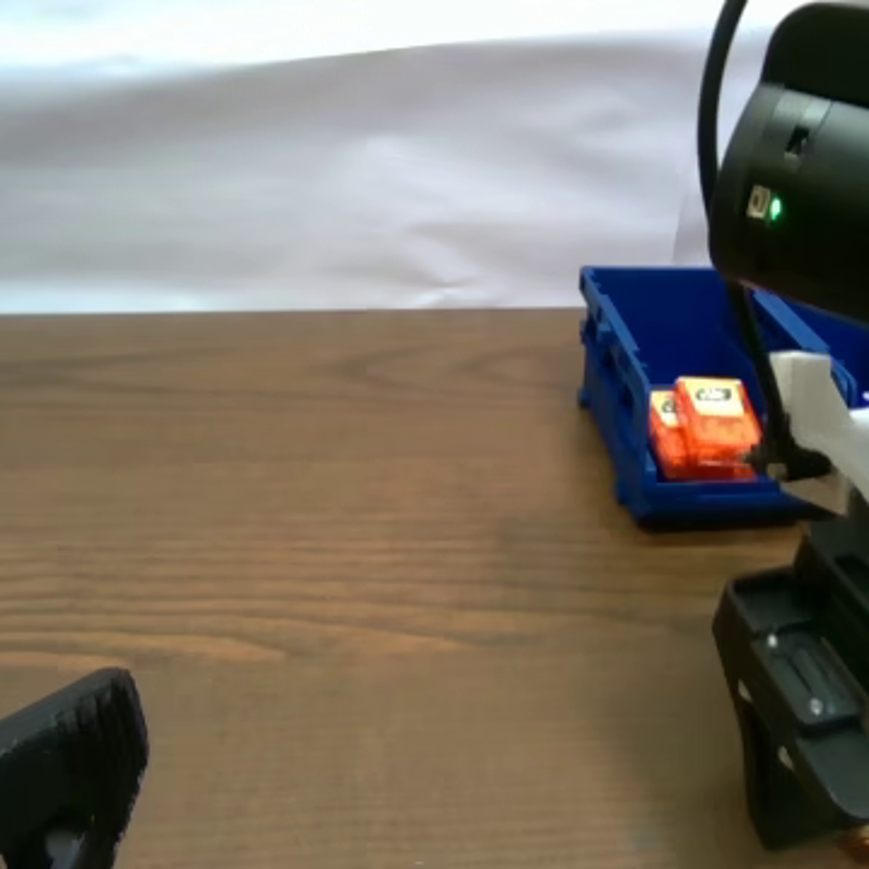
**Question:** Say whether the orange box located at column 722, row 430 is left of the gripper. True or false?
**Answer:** False

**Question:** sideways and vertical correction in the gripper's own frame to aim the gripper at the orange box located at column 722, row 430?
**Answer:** 9.0 centimetres to the right, 9.6 centimetres down

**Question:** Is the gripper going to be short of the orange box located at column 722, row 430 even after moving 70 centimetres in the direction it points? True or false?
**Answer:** False

